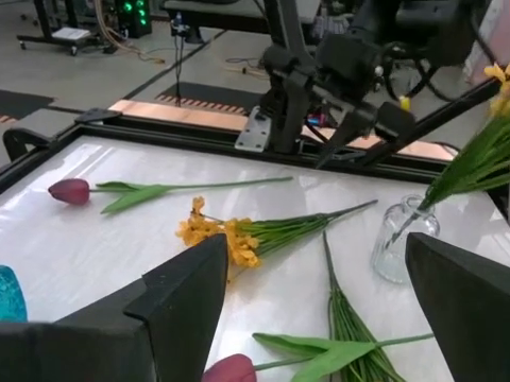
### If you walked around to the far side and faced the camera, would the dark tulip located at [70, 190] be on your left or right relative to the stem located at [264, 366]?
right

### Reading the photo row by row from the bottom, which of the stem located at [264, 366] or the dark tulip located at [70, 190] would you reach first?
the stem

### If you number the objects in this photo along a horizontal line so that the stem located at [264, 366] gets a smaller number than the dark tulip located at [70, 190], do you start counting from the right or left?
right

